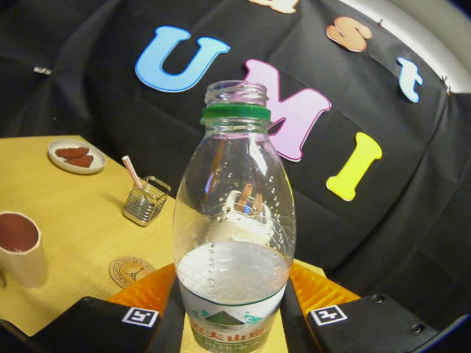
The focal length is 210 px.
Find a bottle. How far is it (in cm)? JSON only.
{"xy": [235, 222], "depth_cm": 8.4}
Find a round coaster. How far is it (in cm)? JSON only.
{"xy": [130, 269], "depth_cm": 28.8}
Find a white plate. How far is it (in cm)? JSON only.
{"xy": [62, 142], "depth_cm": 55.9}
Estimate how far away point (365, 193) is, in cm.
72.0
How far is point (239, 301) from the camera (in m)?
0.082
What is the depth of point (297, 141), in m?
0.681
